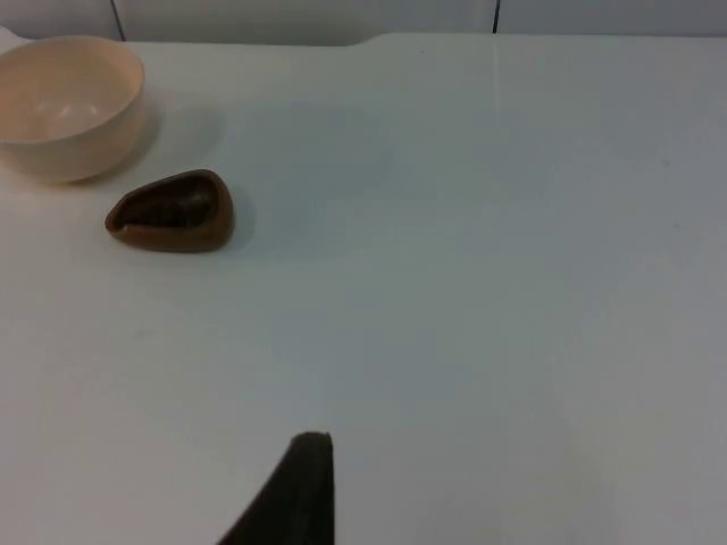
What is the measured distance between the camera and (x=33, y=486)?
0.413 metres

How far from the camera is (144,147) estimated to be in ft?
2.025

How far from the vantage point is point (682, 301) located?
0.491 metres

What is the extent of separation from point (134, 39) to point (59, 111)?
0.565ft

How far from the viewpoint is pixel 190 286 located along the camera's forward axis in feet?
1.676

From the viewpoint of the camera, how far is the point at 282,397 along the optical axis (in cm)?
44.7

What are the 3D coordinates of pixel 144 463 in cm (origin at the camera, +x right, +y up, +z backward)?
(-13.1, -10.4, -42.0)

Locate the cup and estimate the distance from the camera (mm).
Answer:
[172,212], 534 mm

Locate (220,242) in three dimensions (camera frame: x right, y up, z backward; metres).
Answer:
(-0.108, 0.038, -0.530)

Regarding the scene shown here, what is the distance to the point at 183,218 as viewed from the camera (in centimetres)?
53.4

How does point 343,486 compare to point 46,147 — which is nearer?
point 343,486

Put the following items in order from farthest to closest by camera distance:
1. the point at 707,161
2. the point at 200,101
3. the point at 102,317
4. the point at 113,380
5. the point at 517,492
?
the point at 200,101, the point at 707,161, the point at 102,317, the point at 113,380, the point at 517,492

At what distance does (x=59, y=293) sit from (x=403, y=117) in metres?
0.332

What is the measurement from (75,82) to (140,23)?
0.157 metres

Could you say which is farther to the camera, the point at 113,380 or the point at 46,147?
the point at 46,147

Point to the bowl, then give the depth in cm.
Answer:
(63, 101), 62.6 cm

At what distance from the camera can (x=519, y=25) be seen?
72.2cm

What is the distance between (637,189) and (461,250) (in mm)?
162

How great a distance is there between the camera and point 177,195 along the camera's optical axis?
1.763 feet
